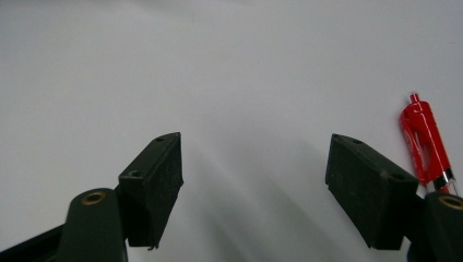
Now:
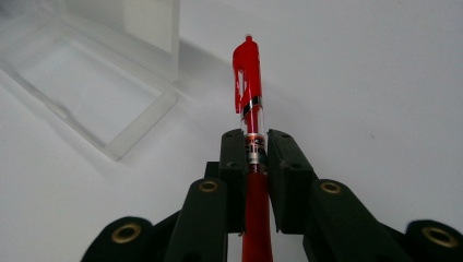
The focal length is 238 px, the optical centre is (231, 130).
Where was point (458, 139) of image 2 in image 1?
out of view
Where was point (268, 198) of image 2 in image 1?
on the gripper
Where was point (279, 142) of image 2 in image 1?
on the gripper
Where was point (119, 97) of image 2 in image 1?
[198, 82]
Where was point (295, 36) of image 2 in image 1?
[410, 37]
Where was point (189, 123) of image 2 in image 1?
[287, 124]
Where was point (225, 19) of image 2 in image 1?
[320, 11]
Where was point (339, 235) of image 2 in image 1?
on the gripper
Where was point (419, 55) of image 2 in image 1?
out of view
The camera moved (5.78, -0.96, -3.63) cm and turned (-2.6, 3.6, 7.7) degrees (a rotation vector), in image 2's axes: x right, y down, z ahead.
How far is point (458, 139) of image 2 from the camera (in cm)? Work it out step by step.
Match in image 1: out of view, so can't triangulate
Depth: about 16.6 cm
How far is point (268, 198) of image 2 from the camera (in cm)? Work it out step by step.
Match in image 1: it moves with the camera, so can't triangulate
Depth: about 8.6 cm
